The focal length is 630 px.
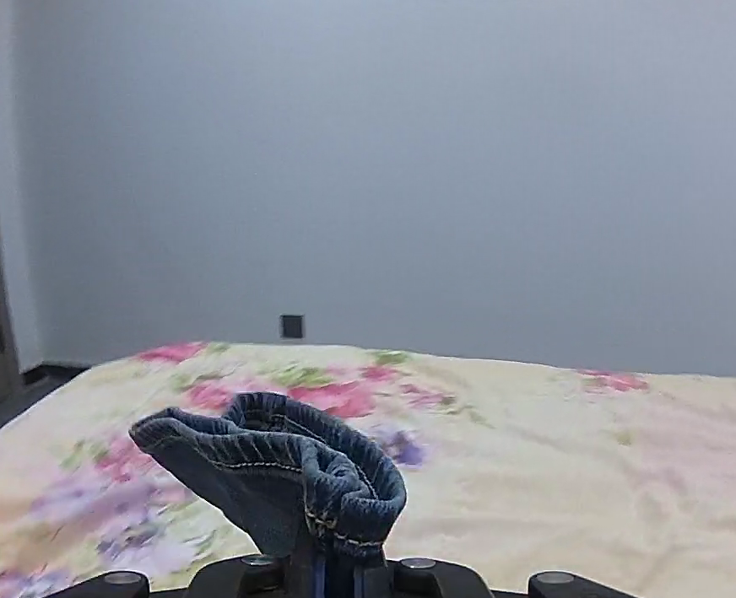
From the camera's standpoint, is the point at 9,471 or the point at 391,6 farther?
the point at 391,6

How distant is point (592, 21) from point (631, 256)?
747mm

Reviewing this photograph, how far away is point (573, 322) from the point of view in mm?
1942

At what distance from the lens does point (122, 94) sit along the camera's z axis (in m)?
2.250

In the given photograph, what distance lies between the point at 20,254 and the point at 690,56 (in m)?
2.740

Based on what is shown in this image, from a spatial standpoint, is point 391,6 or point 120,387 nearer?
point 120,387

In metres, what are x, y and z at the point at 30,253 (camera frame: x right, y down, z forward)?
(-1.509, -0.246, 2.559)

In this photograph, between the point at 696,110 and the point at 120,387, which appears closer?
the point at 120,387

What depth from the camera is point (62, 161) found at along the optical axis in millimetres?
2403

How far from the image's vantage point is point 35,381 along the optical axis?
2646mm

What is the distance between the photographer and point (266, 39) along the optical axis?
2.046m

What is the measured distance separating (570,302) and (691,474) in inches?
54.99

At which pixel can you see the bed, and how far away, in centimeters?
(635,487), 56.2 centimeters

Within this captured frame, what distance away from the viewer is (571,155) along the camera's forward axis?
6.051 feet

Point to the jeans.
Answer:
(290, 471)

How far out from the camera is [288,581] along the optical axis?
0.332 feet

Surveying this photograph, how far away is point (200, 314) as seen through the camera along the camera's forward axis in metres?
2.350

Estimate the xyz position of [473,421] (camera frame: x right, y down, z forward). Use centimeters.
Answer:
(12.4, 14.1, 72.2)

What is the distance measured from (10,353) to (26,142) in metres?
0.947
